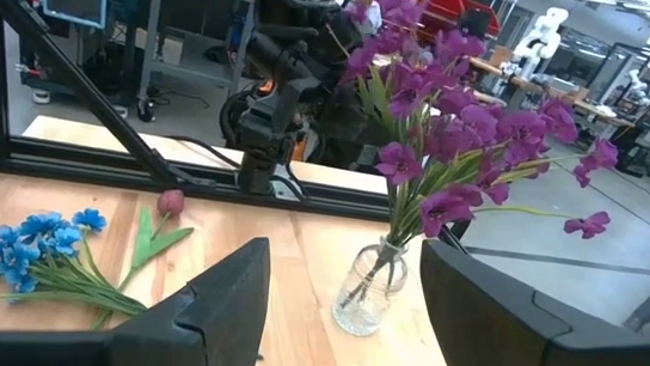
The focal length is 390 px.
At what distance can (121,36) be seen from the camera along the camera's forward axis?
2.561 m

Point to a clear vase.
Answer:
(369, 290)

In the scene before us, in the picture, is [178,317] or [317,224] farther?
[317,224]

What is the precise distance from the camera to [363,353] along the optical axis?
44.8 centimetres

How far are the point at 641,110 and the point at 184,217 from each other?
6178 millimetres

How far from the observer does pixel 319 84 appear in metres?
0.395

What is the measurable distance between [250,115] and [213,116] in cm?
239.7

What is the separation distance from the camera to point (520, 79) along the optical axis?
3.293 meters

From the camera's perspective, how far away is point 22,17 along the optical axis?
40.9 cm

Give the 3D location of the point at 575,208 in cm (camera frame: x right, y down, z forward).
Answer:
(249.5, 25.6, 393.6)

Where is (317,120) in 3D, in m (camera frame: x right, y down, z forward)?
(-0.009, -0.066, 0.409)

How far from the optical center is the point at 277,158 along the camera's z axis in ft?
1.993

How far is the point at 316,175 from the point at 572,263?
2.828 metres

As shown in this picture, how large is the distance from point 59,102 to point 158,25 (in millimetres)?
763

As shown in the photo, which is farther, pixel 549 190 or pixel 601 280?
pixel 549 190

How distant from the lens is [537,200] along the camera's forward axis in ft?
12.376

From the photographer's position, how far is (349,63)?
0.380 meters

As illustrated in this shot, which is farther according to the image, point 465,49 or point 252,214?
point 252,214
